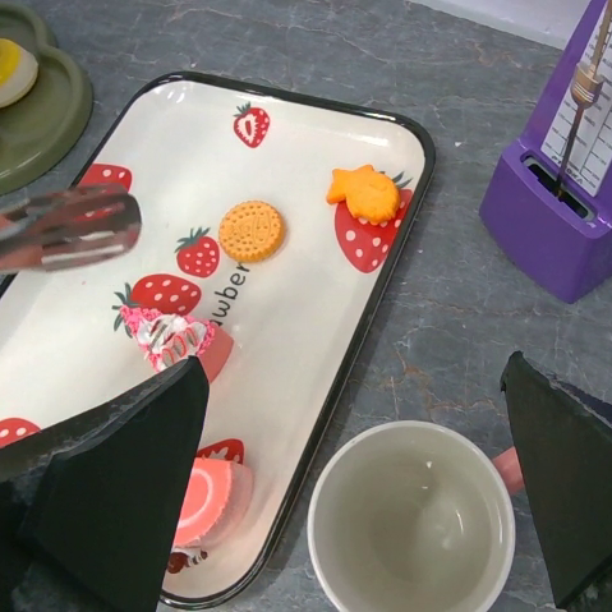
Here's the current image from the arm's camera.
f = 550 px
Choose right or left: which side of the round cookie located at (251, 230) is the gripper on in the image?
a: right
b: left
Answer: a
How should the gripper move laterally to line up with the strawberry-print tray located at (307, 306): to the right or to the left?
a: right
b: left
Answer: b
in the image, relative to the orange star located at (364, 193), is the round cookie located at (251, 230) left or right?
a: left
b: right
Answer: a
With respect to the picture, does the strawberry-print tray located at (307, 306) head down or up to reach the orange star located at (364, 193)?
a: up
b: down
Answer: a
